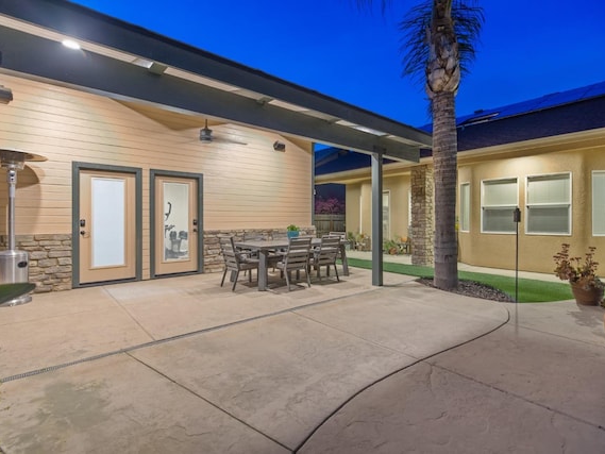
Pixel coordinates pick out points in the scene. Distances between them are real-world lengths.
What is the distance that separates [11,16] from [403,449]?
4083mm

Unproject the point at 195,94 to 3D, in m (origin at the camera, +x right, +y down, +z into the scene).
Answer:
(-1.27, -1.56, 3.92)

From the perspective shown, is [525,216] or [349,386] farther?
[525,216]

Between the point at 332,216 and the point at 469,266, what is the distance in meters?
7.29

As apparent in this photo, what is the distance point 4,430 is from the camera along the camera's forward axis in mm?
2002

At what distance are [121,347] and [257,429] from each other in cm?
201

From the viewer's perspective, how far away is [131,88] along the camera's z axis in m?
3.43

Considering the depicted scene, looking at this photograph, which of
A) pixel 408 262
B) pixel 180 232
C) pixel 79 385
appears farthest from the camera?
pixel 408 262

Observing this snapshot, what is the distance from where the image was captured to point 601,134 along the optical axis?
694cm

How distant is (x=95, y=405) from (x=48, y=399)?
1.31ft

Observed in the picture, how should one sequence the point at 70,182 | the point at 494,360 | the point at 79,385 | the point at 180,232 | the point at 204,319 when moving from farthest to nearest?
the point at 180,232 → the point at 70,182 → the point at 204,319 → the point at 494,360 → the point at 79,385

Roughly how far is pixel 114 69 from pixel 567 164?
8945mm

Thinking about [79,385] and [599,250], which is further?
[599,250]

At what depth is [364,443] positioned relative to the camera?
1982 millimetres

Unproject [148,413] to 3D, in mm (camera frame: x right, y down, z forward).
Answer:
(-1038, 1251, 2227)

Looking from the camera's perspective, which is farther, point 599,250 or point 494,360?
point 599,250

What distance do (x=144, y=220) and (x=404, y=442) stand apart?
20.6 ft

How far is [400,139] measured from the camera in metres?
6.65

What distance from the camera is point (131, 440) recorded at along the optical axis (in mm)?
1950

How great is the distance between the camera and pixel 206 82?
4245mm

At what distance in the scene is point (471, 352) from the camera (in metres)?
3.33

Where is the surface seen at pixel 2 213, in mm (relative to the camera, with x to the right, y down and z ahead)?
(-4835, -222, 5233)

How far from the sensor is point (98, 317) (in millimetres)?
4309
